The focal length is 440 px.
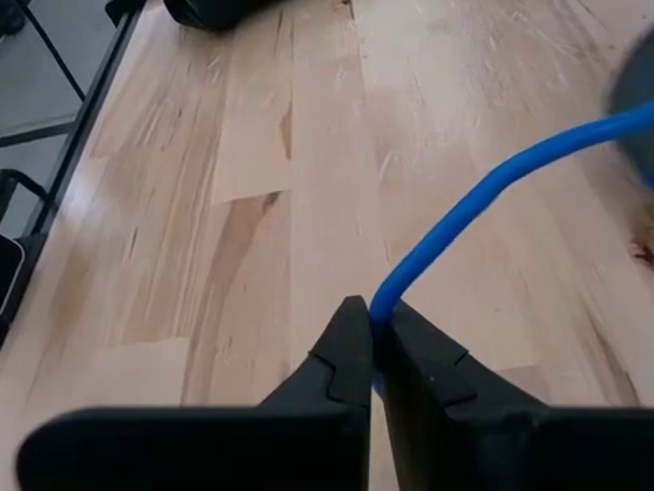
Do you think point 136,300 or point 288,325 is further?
point 136,300

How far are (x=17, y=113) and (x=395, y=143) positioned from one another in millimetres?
2328

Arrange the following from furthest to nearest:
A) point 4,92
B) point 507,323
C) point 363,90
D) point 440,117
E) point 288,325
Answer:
point 4,92
point 363,90
point 440,117
point 288,325
point 507,323

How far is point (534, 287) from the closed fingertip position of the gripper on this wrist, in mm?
87

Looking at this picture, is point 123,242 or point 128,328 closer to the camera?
point 128,328

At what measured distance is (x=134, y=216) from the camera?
0.241m

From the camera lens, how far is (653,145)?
0.163 metres

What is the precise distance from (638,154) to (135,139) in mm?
272

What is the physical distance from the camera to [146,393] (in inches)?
7.02

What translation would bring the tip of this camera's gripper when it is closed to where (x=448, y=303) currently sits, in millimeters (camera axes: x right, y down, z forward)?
(35, 4, 61)

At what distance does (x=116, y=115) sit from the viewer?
0.305 m

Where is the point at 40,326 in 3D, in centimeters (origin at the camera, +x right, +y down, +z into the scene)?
(-13.7, 3.9, 21.2)

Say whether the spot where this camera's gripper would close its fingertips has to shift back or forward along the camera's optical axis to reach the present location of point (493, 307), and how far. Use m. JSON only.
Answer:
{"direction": "forward", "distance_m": 0.055}

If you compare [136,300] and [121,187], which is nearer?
[136,300]

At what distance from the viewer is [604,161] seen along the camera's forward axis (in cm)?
18.9

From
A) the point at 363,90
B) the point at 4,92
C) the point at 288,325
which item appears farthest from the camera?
the point at 4,92

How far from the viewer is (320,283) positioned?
0.620 ft

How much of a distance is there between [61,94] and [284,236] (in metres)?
2.227

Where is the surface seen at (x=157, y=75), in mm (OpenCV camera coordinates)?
(-124, -124, 324)

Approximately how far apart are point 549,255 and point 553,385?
52mm

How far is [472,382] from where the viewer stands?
0.064 m

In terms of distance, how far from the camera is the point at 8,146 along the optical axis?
72.58 inches

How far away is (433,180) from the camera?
207 millimetres

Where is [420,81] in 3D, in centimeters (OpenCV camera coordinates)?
(5.4, -9.4, 25.0)

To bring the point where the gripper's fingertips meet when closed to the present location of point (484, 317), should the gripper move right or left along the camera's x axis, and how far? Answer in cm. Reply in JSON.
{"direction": "right", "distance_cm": 4.6}

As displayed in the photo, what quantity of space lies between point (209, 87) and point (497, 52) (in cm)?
18.4

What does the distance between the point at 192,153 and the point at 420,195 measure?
138 millimetres
